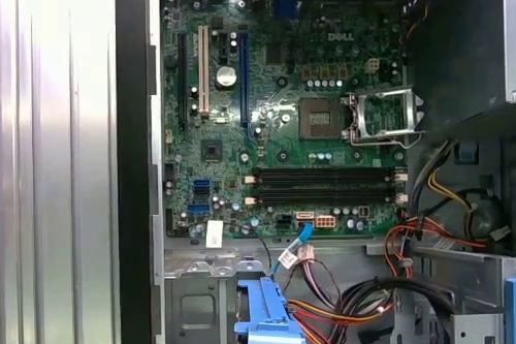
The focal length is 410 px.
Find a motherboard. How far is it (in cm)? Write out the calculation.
Pixel: (263, 157)
Edges: (283, 2), (285, 235)
Apparent size = √((285 − 283)² + (235 − 2)²) = 233 px
Physical size ≈ 23.1 cm
Depth = focal length × physical size ÷ apparent size = 410 × 23.1 ÷ 233 = 40.6 cm
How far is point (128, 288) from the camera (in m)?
0.252
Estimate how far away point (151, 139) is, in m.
0.257
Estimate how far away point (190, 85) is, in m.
0.405
